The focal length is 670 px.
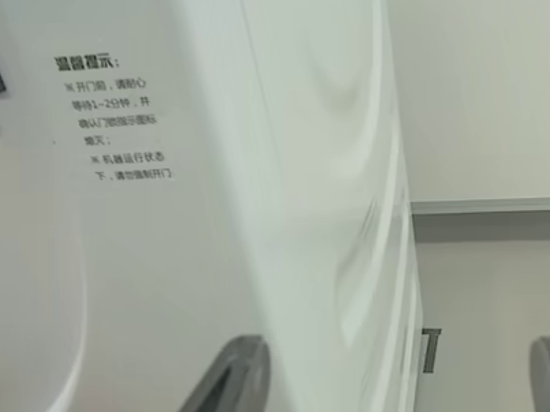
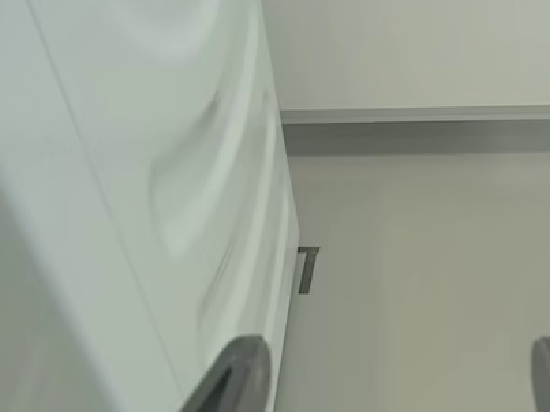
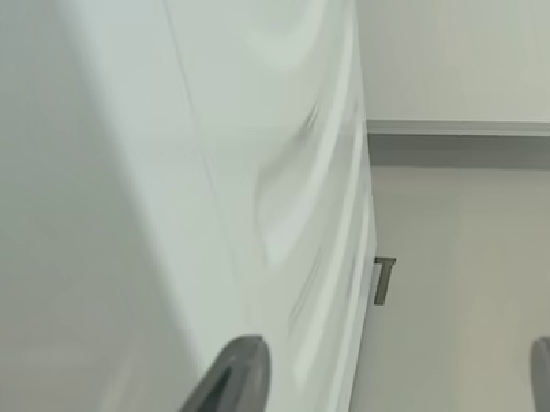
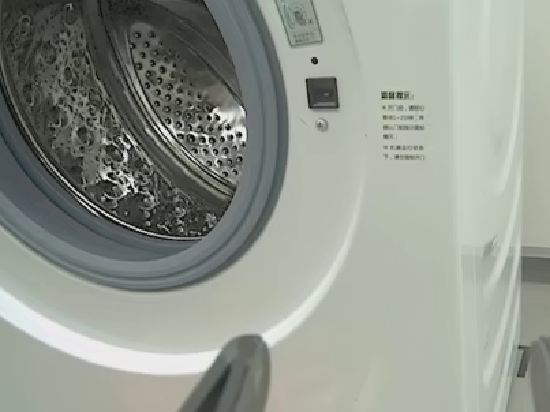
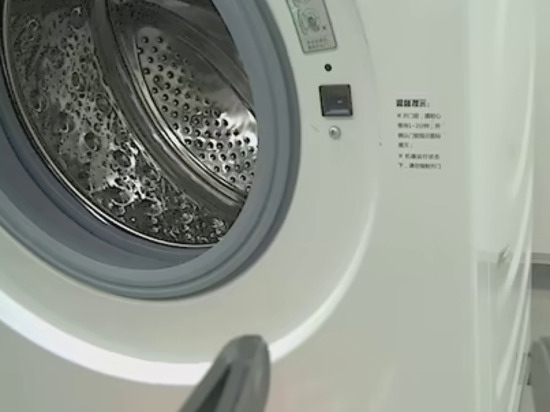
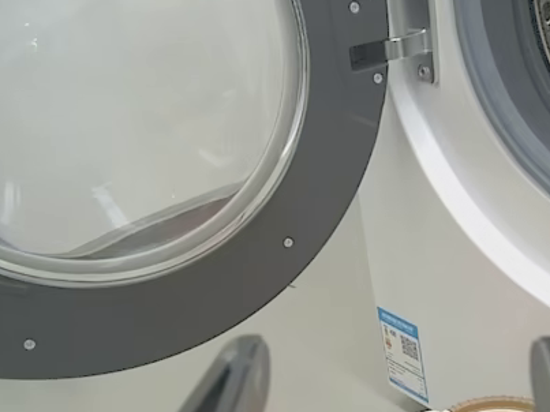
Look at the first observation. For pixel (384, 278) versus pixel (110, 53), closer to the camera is pixel (110, 53).
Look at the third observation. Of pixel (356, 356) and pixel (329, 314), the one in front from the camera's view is pixel (329, 314).
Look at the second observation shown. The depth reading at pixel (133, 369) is 304 mm.
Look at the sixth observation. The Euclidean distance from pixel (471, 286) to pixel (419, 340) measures 119 mm.
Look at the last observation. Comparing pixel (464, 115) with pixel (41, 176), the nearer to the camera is pixel (41, 176).
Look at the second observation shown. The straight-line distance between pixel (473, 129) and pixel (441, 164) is 115 mm.
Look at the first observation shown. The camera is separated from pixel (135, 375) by 313 mm.
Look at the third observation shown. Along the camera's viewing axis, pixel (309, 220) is 459 mm out.
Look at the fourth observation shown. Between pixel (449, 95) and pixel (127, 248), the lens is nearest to pixel (449, 95).
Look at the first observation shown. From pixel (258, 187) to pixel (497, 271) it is 738 mm.
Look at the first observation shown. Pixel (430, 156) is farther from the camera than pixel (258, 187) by 644 mm.
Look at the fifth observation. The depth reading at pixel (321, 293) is 536 mm.
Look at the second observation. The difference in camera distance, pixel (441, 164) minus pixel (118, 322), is 655 mm.
